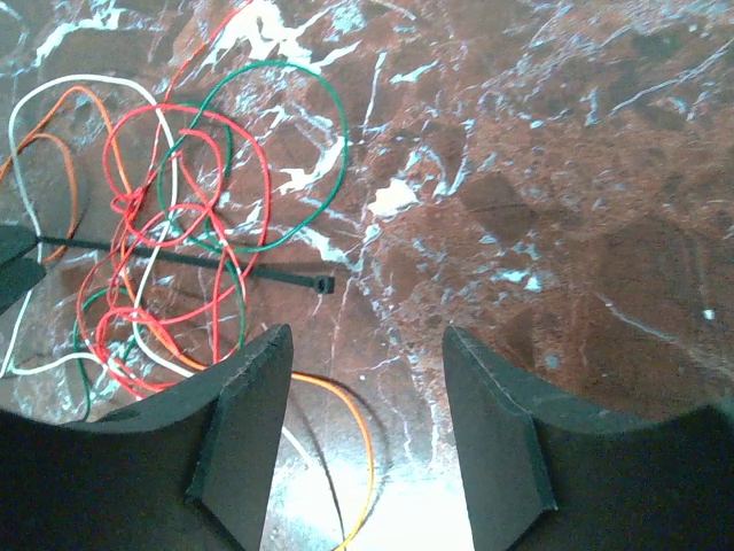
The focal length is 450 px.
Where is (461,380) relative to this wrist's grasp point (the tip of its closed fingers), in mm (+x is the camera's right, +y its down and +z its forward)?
(30, 9, -28)

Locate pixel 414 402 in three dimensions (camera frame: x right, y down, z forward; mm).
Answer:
(19, 52, 188)

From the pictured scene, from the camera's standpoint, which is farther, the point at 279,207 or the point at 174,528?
the point at 279,207

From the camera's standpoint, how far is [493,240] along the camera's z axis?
0.180 metres

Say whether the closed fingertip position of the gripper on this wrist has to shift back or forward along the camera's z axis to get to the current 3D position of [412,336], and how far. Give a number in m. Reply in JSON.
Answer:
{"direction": "forward", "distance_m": 0.042}

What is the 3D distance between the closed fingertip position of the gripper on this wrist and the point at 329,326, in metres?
0.059

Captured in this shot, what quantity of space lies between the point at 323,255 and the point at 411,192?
0.050 meters

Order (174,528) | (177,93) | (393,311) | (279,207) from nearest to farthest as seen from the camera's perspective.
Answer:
1. (174,528)
2. (393,311)
3. (279,207)
4. (177,93)

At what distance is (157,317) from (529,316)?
0.196 meters

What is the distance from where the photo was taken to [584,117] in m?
0.170

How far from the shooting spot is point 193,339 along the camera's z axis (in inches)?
9.38

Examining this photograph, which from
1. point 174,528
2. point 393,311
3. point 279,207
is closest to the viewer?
point 174,528

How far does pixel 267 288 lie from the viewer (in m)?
0.222

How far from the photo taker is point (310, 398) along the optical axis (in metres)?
0.208

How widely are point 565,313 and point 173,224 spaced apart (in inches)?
8.06

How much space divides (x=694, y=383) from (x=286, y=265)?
170 mm

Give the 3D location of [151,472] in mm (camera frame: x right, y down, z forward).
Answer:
(-27, 24, 56)

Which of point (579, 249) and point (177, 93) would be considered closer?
point (579, 249)

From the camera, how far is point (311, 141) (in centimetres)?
21.8

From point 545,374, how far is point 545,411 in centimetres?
10.2

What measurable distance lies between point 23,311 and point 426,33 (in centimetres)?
30.6

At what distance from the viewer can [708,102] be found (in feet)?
0.507

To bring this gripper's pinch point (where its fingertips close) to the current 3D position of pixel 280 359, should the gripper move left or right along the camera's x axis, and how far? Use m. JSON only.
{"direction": "left", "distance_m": 0.020}

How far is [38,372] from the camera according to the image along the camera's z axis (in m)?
0.289

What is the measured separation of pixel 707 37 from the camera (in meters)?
0.156

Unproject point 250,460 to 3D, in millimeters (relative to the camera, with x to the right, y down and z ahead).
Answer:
(-26, 40, 99)
